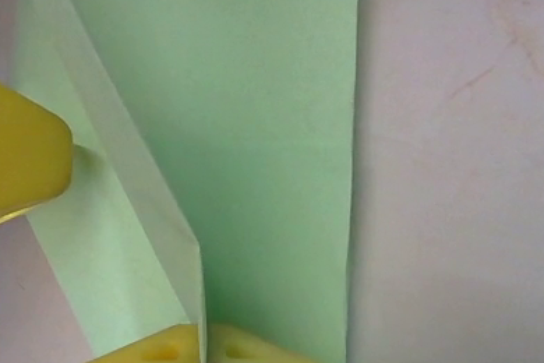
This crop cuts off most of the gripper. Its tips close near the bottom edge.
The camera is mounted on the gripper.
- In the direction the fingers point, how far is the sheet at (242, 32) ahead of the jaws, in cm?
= 2.9
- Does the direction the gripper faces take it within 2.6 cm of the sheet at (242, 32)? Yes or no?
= no
